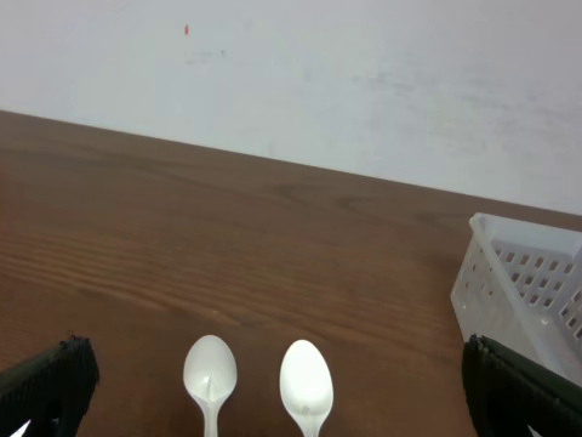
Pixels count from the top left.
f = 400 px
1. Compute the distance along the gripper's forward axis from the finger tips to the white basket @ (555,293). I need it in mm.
239
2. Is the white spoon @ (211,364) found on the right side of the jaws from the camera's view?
no
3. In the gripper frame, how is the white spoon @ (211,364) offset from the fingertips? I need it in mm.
left: 44 / down: 144 / forward: 135
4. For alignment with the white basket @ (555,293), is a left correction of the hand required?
no
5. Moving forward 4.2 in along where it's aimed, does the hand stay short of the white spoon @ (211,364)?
yes
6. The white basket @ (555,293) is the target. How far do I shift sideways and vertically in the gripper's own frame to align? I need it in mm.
right: 274 / down: 159
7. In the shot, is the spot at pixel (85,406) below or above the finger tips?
below
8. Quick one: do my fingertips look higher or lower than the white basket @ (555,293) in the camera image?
lower
